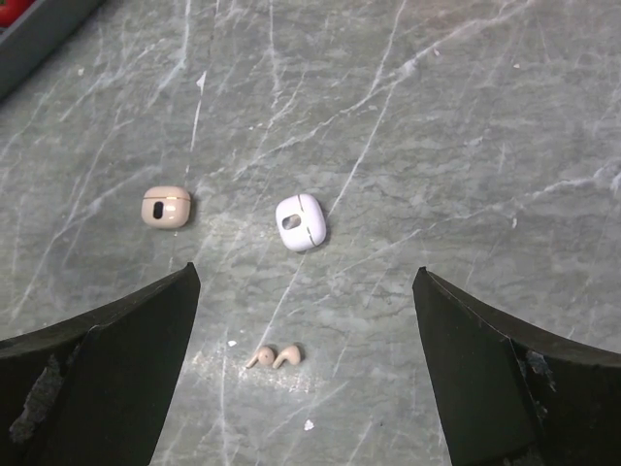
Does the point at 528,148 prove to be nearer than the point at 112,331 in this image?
No

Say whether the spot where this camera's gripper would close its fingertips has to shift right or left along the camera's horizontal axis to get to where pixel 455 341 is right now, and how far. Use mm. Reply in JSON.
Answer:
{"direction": "right", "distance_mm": 43}

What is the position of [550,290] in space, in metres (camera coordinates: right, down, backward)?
(0.201, 0.052, -0.327)

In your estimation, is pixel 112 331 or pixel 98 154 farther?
pixel 98 154

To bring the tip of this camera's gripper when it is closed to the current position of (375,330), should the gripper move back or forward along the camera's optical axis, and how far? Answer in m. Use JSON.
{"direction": "forward", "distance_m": 0.204}

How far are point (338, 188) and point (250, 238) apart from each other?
0.103m

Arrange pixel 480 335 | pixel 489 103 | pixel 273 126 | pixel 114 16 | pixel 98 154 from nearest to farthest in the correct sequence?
pixel 480 335, pixel 489 103, pixel 273 126, pixel 98 154, pixel 114 16

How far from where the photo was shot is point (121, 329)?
93mm

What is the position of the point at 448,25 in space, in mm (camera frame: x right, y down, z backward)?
(134, -209, -386)

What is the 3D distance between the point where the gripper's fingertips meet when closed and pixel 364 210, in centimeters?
23.4

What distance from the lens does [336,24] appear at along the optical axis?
0.415 m

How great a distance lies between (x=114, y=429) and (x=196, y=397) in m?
0.323

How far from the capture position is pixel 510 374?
73mm

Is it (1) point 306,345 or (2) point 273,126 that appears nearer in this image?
(1) point 306,345

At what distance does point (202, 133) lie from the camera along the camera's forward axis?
1.410 ft

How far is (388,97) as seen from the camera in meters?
0.388

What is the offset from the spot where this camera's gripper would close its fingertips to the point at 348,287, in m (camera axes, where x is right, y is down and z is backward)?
(0.035, 0.036, -0.216)

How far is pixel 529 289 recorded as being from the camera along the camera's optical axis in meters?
0.331

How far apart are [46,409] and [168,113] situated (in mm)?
432

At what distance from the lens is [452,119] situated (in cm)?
37.0

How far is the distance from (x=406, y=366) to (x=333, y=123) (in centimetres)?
24.8

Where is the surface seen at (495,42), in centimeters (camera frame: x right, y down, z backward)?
(17.5, -18.6, -37.3)

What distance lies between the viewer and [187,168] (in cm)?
42.7

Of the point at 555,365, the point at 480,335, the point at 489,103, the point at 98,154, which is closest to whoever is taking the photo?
the point at 555,365

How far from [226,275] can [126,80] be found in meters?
0.281

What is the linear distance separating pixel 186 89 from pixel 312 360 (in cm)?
33.5

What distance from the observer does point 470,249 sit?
13.66 inches
